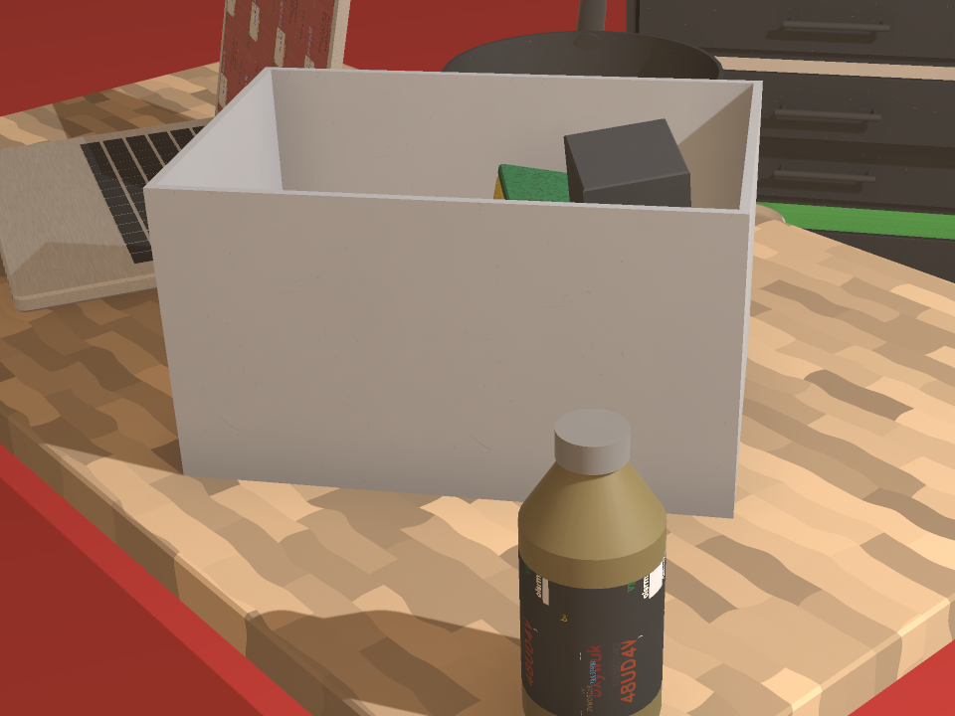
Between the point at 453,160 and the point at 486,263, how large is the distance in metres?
0.20

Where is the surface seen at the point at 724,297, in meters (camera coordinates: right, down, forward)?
(0.119, -0.029, 0.746)

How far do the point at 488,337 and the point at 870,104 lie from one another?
1.76 meters

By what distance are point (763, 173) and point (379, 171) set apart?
1677mm

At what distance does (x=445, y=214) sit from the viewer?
2.472 ft

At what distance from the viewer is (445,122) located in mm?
941

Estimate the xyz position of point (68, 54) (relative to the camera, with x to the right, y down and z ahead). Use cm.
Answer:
(-113.8, -84.5, 432.0)

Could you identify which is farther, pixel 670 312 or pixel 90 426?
pixel 90 426

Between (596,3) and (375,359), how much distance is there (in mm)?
534

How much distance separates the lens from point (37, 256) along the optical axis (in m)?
1.10

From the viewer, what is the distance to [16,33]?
4524 millimetres

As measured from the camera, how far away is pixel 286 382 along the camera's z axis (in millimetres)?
817

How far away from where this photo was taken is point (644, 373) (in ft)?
2.54

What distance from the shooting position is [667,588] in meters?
0.75

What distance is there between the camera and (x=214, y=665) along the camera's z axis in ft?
6.38

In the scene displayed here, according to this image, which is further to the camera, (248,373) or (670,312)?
(248,373)

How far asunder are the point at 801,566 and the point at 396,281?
0.24 meters

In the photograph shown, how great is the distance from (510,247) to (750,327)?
0.947 feet

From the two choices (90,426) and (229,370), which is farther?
(90,426)

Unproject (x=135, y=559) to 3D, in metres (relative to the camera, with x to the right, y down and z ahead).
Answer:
(-0.183, 0.108, 0.834)

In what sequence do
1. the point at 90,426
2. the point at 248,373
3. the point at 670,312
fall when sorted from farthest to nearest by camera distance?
the point at 90,426
the point at 248,373
the point at 670,312

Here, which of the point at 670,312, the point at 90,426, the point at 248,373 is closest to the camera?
the point at 670,312

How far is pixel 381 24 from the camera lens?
448.4 cm
